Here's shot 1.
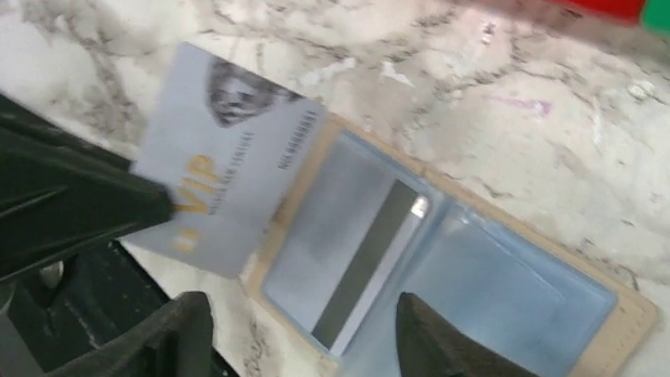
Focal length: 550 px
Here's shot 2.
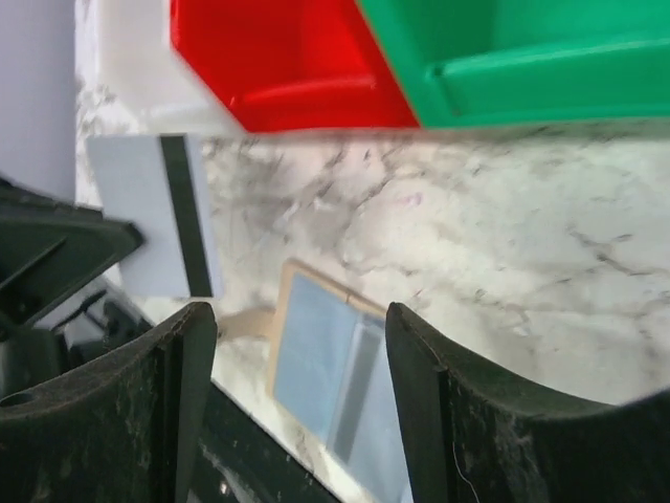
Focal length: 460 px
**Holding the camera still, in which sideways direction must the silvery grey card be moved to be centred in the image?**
right

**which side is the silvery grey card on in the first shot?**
left

